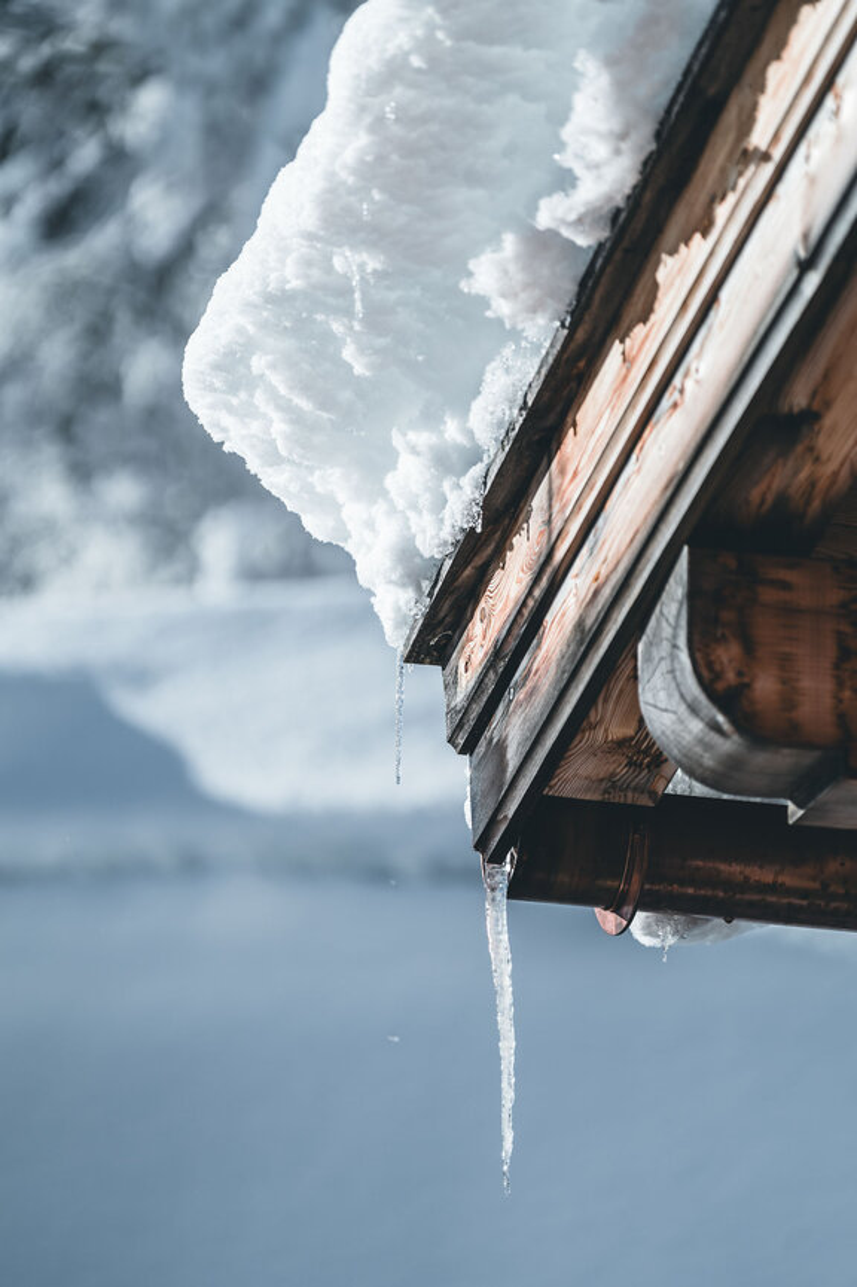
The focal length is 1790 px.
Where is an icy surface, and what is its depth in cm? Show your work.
Location: (503, 1000)
Endpoints: (494, 863), (506, 1191)
Span in the image = √((506 - 494)² + (1191 - 863)²) = 328 px
Physical span ≈ 36.0 cm
Depth = focal length · physical span / span in the image = 1790 · 36.0 / 328 = 196.5 cm
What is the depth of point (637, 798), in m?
1.778
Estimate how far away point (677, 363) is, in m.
1.440
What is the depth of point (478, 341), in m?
1.592
